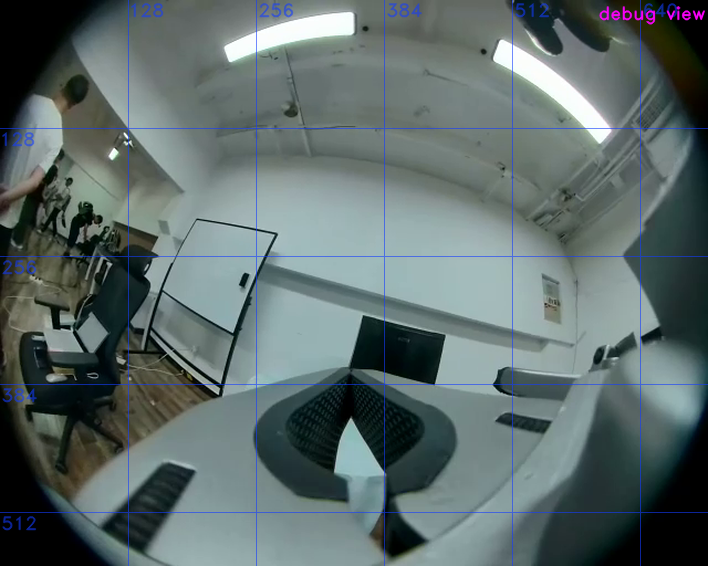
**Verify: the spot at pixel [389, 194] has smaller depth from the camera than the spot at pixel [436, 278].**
No

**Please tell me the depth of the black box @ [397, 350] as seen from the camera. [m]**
0.70 meters

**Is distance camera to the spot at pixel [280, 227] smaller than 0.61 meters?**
No

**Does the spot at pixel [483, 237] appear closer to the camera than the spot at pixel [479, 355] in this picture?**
No

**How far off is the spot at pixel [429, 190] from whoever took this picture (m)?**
1.62 meters

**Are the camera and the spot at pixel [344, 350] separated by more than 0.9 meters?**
Yes

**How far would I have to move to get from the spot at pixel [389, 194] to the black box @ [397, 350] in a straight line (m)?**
1.54 meters

